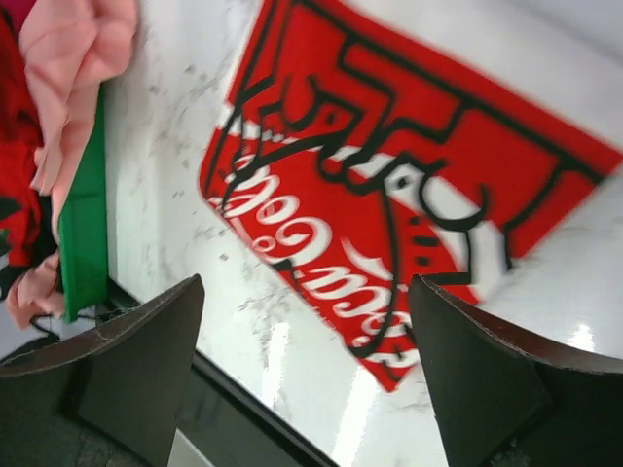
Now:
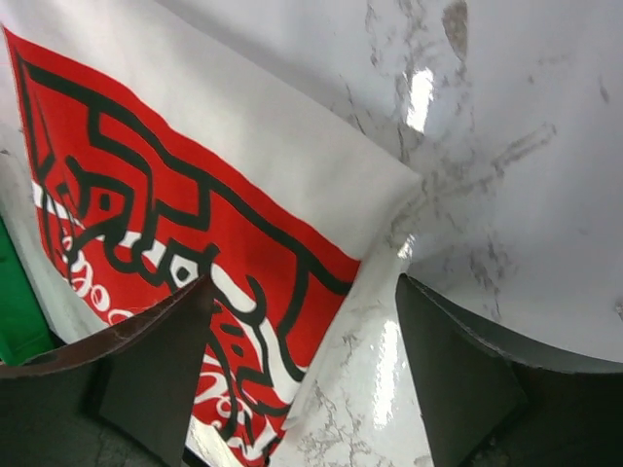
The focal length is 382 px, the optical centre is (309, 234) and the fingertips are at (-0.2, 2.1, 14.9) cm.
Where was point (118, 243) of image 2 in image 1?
[328, 156]
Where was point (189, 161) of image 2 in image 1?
[451, 86]
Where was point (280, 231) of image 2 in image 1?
[548, 141]
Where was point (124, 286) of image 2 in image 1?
[322, 195]
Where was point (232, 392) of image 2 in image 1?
[391, 307]
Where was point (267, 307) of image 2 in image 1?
[491, 210]
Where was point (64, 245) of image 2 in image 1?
[236, 165]
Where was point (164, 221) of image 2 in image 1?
[399, 135]
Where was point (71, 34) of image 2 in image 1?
out of view
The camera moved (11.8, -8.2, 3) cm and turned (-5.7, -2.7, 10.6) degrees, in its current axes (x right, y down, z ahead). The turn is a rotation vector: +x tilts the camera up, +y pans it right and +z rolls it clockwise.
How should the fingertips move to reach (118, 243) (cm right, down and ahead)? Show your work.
Match in image 1: (328, 156)
Lens distortion: small
Corrected for the turn = (328, 156) rotated by (5.7, 2.7, -10.6) degrees = (328, 111)
Shift in x = 328 − 118 = 210 px
Pixels from centre = 328 − 309 = 19 px
Depth = (focal length × move right − pixels from centre × move ahead) ÷ shift = (382 × 11.8 − 19 × 3) ÷ 210 = (4507.6 − 57) ÷ 210 = 4450.6 ÷ 210 = 21.2 cm
Right of the camera = (x − centre x) × depth ÷ focal length = (118 − 309) × 21.2 ÷ 382 = -10.6 cm
Down from the camera = (y − centre y) × depth ÷ focal length = (243 − 234) × 21.2 ÷ 382 = 0.5 cm
Offset = (right, down, depth) − fingertips = (-10.6, 0.5, 21.2) − (-0.2, 2.1, 14.9) = (-10.4, -1.6, 6.3) cm
Would the fingertips close on that exact spot? no
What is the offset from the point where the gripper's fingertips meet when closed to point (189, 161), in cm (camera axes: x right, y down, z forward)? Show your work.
Match in image 1: (451, 86)
Lens distortion: small
Corrected for the turn = (451, 86) rotated by (5.7, 2.7, -10.6) degrees = (444, 10)
Shift in x = 444 − 189 = 255 px
Pixels from centre = 444 − 309 = 135 px
Depth = (focal length × move right − pixels from centre × move ahead) ÷ shift = (382 × 11.8 − 135 × 3) ÷ 255 = (4507.6 − 405) ÷ 255 = 4102.6 ÷ 255 = 16.1 cm
Right of the camera = (x − centre x) × depth ÷ focal length = (189 − 309) × 16.1 ÷ 382 = -5.1 cm
Down from the camera = (y − centre y) × depth ÷ focal length = (161 − 234) × 16.1 ÷ 382 = -3.1 cm
Offset = (right, down, depth) − fingertips = (-5.1, -3.1, 16.1) − (-0.2, 2.1, 14.9) = (-4.9, -5.2, 1.2) cm
Would the fingertips close on that exact spot? no
